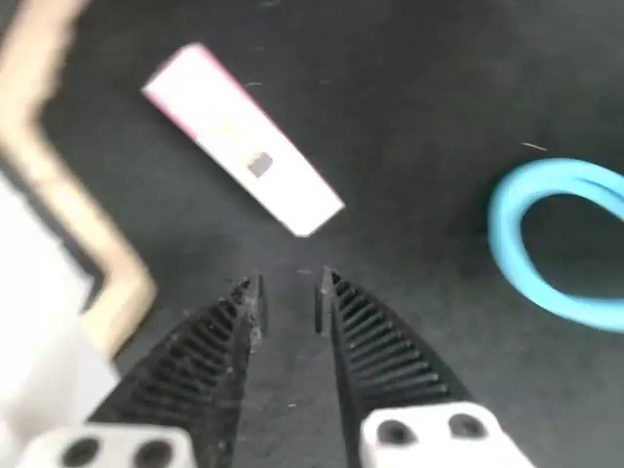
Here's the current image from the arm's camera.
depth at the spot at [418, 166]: 15.3 cm.
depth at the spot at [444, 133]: 15.0 cm.
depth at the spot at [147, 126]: 13.1 cm.
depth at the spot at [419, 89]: 14.2 cm.
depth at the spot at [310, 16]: 12.7 cm.
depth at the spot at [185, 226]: 14.4 cm.
